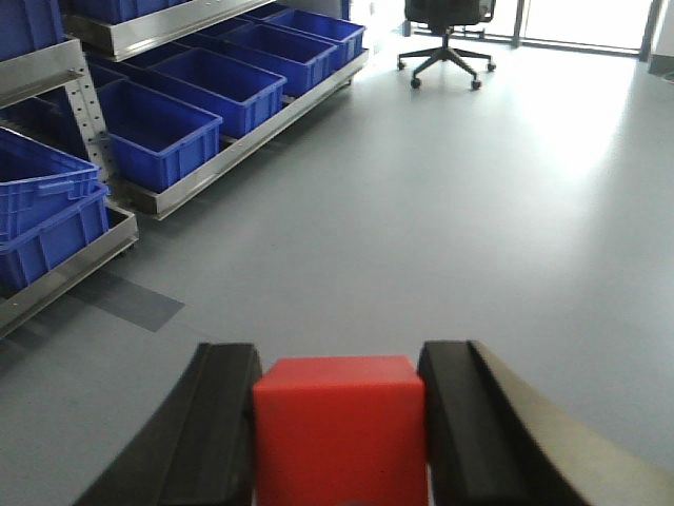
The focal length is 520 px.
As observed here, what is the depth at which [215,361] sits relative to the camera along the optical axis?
110 millimetres

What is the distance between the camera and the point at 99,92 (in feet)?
6.483

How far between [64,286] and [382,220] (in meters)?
1.101

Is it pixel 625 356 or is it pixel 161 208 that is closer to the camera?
pixel 625 356

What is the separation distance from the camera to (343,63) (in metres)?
2.832

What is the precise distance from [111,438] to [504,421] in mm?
1389

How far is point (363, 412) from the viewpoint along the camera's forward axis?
99 mm

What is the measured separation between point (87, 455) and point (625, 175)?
2227 mm

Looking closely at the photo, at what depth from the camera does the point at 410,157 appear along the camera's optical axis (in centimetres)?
243.5

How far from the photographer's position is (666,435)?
123.0 centimetres

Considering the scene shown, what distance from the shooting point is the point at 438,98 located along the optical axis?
3.029 metres

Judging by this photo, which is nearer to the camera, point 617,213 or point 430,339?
point 430,339

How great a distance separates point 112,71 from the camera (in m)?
2.122

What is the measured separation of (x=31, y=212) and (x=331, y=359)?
144.1 centimetres

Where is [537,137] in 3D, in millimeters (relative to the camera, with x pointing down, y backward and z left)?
(-482, -2569, -988)

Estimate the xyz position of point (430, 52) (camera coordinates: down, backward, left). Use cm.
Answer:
(-118.3, -336.8, -60.4)

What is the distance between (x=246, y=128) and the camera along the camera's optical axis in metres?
2.110

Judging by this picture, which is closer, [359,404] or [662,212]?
[359,404]

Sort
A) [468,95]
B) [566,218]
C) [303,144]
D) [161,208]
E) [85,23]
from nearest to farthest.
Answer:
[85,23]
[161,208]
[566,218]
[303,144]
[468,95]

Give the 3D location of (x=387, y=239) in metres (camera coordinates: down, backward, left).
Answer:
(0.016, -1.903, -0.185)

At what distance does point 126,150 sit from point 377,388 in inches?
70.83

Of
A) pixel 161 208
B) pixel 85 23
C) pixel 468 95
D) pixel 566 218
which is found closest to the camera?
pixel 85 23

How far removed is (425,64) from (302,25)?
2.610 feet
